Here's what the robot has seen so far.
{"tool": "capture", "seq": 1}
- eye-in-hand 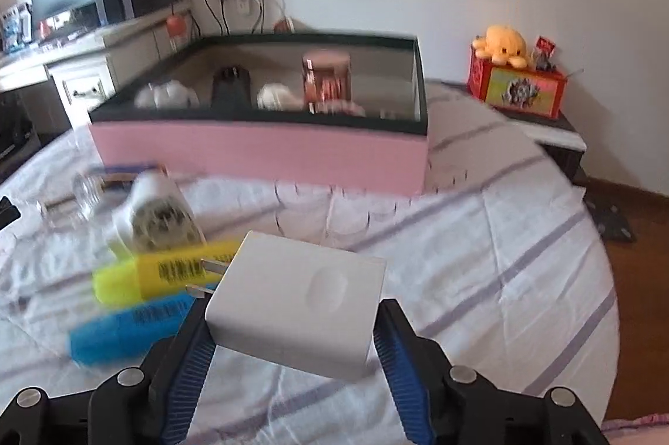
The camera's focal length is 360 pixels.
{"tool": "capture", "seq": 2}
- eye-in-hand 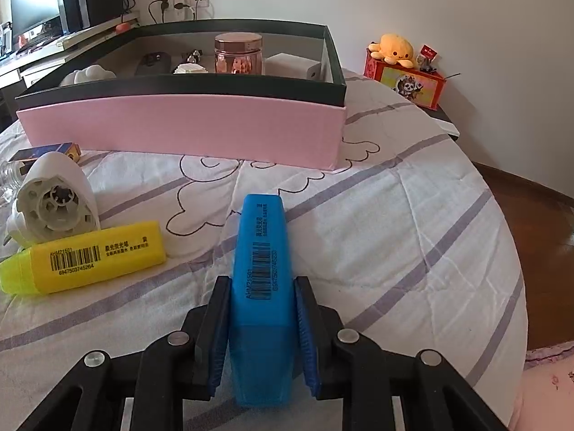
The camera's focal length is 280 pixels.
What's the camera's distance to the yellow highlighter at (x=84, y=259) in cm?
11.4 cm.
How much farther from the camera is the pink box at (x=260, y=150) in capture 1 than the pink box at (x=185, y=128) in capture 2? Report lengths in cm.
8.1 cm.
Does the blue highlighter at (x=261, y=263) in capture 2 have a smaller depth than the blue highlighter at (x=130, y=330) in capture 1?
Yes.
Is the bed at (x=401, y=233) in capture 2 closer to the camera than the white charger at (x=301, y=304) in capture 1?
No.
